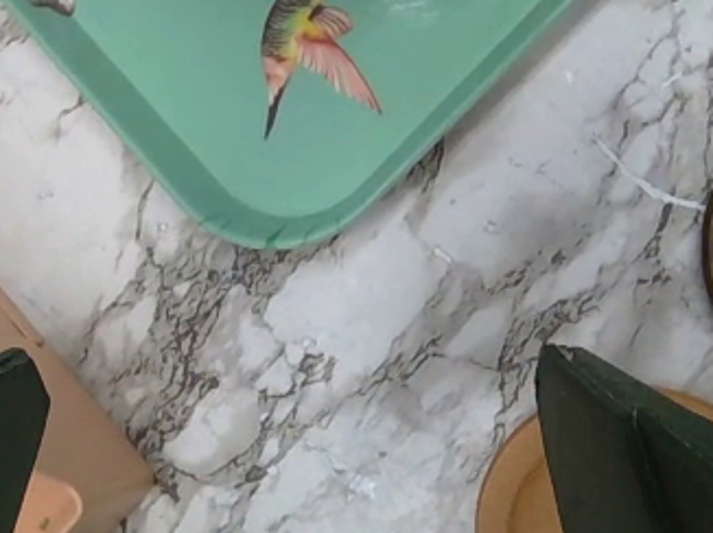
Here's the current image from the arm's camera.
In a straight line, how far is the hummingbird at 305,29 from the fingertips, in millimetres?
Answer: 159 millimetres
